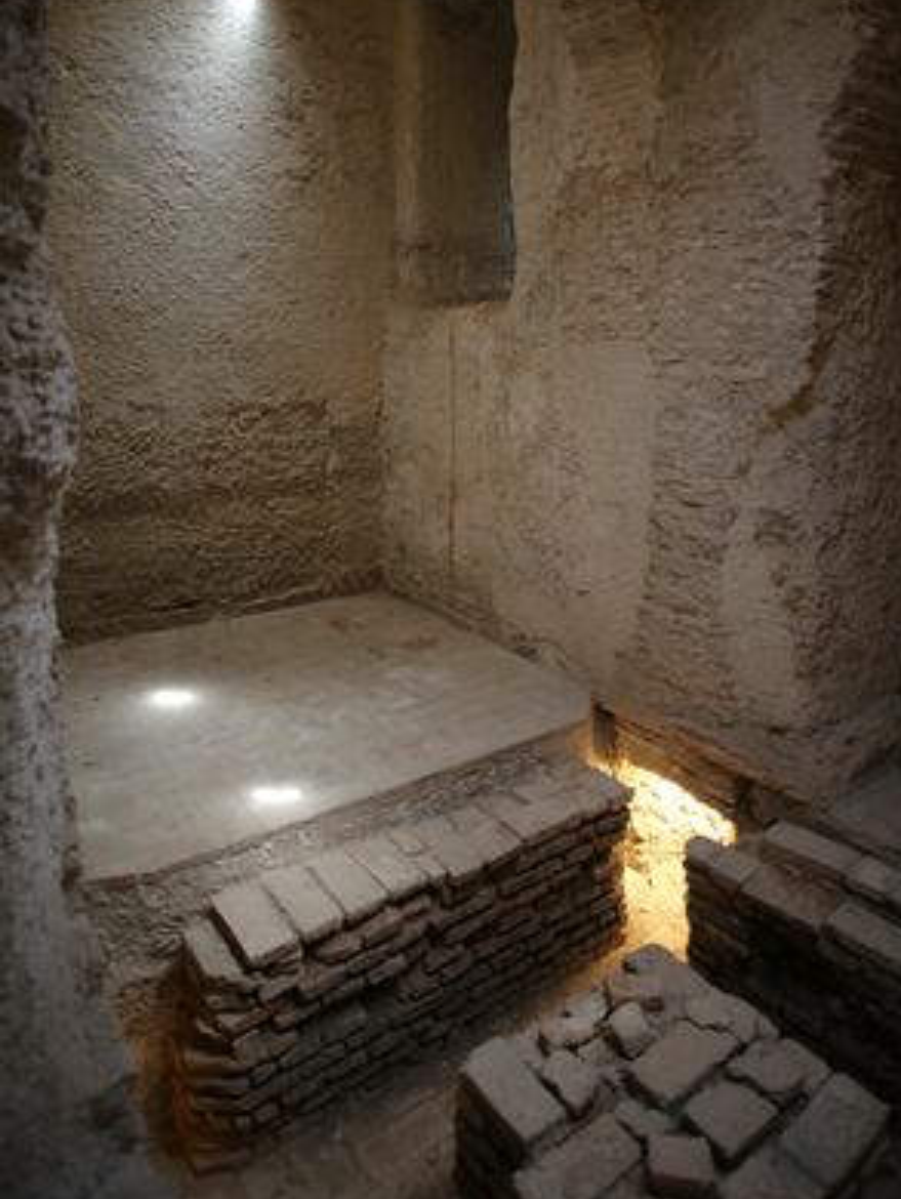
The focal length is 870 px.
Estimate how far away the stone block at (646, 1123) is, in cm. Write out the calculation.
Opposite edges: (615, 1104), (670, 1131)
Actual size: about 16.5 cm
Size in pixels = sqrt((670 - 615)^2 + (1131 - 1104)^2) = 61 px
Distance = focal length * actual size / size in pixels = 870 * 16.5 / 61 = 235.3 cm
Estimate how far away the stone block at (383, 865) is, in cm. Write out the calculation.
Opposite edges: (359, 840), (411, 896)
Actual size: about 28.6 cm
Size in pixels = sqrt((411 - 359)^2 + (896 - 840)^2) = 76 px
Distance = focal length * actual size / size in pixels = 870 * 28.6 / 76 = 327.4 cm
